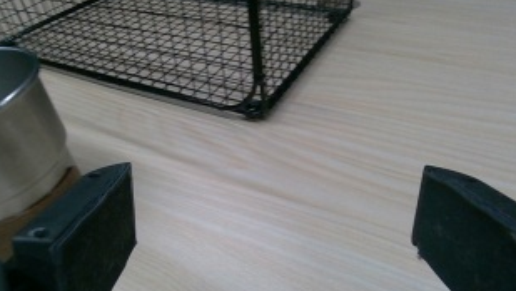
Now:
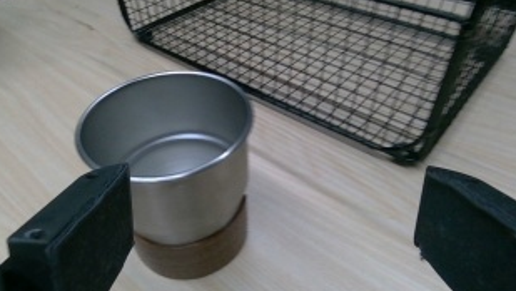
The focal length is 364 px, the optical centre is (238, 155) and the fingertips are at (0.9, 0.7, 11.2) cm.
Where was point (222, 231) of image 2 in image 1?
[46, 198]
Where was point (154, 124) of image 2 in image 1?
out of view
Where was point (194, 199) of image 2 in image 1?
out of view
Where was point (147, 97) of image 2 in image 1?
out of view
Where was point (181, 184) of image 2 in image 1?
out of view
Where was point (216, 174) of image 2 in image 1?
[3, 124]
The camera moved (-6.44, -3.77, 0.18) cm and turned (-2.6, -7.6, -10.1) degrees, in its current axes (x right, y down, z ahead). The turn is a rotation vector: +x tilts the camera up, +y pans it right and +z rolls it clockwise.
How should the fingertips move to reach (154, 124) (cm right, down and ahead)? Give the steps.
In image 1: out of view, so can't triangulate
Depth by eye ≈ 20.5 cm
Right of the camera = (x - centre x) · depth / focal length = (154 - 238) · 20.5 / 364 = -4.7 cm
Down from the camera = (y - centre y) · depth / focal length = (124 - 155) · 20.5 / 364 = -1.7 cm
Offset = (right, down, depth) - fingertips = (-4.7, -1.7, 20.5) - (0.9, 0.7, 11.2) = (-5.6, -2.4, 9.3) cm
Between the fingers? no
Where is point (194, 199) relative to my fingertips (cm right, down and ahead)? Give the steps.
In image 1: out of view, so can't triangulate
Depth by eye ≈ 14.9 cm
Right of the camera = (x - centre x) · depth / focal length = (194 - 238) · 14.9 / 364 = -1.8 cm
Down from the camera = (y - centre y) · depth / focal length = (199 - 155) · 14.9 / 364 = 1.8 cm
Offset = (right, down, depth) - fingertips = (-1.8, 1.8, 14.9) - (0.9, 0.7, 11.2) = (-2.7, 1.1, 3.7) cm
Between the fingers? no
